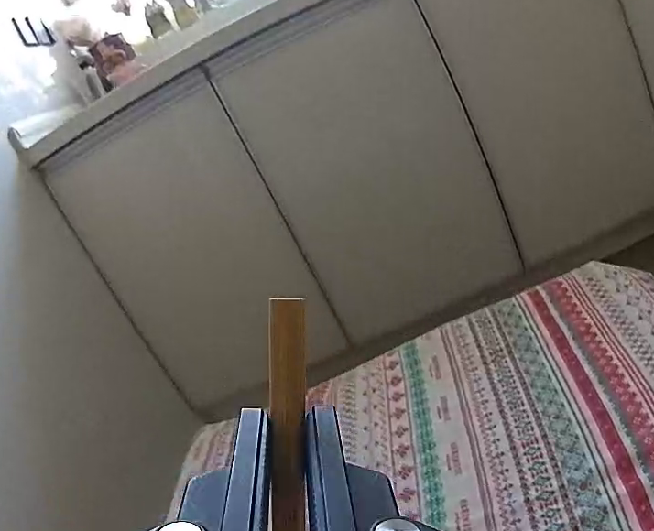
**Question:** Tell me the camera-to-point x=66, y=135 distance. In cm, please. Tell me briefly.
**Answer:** Around 99.2 centimetres.

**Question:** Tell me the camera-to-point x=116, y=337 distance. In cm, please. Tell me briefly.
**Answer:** Around 108.3 centimetres.

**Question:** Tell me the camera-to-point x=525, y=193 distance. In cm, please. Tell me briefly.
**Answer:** Around 107.8 centimetres.

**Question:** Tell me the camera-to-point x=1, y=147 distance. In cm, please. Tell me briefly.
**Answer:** Around 93.7 centimetres.

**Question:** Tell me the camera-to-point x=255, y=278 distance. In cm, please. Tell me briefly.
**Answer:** Around 113.2 centimetres.

